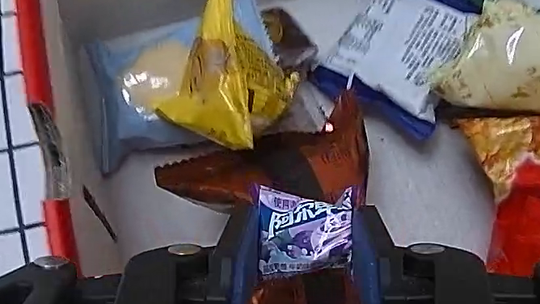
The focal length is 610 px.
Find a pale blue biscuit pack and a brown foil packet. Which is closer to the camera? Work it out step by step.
Pale blue biscuit pack: at (133, 96), depth ≈ 24.5 cm
Brown foil packet: at (303, 165), depth ≈ 20.3 cm
Depths: 20.3 < 24.5
Closer to the camera: brown foil packet
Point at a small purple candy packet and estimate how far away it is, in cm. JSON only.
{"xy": [305, 234], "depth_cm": 14.2}
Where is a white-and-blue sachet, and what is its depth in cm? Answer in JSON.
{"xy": [396, 48], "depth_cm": 27.4}
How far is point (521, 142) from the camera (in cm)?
22.5
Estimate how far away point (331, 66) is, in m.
0.281
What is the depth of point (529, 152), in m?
0.223
